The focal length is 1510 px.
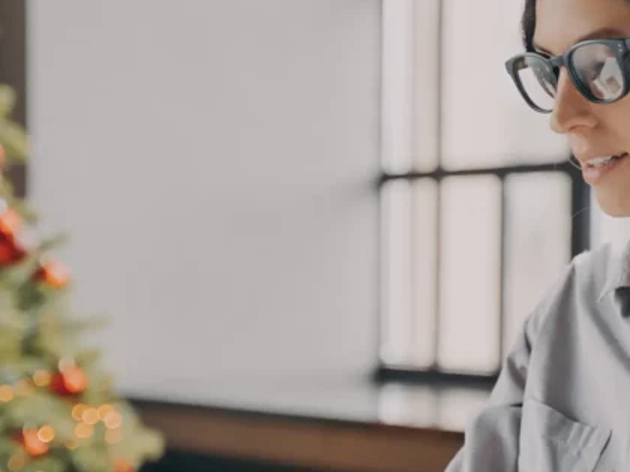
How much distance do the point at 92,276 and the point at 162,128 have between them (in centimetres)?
43

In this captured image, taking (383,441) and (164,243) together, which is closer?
(383,441)

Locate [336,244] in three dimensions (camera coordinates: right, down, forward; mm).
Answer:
(60, 25, 4129)

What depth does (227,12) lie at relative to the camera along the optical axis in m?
3.96

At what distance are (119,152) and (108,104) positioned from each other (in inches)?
4.6

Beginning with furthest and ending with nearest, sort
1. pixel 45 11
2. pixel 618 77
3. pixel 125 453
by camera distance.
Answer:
pixel 45 11, pixel 125 453, pixel 618 77

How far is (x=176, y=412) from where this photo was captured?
3512mm

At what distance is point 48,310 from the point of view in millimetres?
2985

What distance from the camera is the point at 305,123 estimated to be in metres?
4.09

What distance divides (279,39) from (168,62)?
0.36 metres

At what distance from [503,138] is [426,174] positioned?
27 cm

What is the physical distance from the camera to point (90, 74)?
368 centimetres

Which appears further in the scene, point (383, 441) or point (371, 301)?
point (371, 301)

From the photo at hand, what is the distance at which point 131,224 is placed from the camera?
3.74 metres

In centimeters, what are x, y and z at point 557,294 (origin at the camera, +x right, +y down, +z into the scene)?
(24, 6, 147)

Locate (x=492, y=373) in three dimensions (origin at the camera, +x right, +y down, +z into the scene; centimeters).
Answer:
(45, 35, 377)

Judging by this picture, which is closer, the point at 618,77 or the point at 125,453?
the point at 618,77

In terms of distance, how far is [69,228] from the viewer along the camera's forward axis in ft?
11.8

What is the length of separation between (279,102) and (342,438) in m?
1.20

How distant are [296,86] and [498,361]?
3.01ft

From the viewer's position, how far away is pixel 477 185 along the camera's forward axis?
3.90m

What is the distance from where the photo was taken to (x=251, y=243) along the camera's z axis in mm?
3975

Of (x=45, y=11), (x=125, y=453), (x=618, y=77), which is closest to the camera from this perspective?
(x=618, y=77)
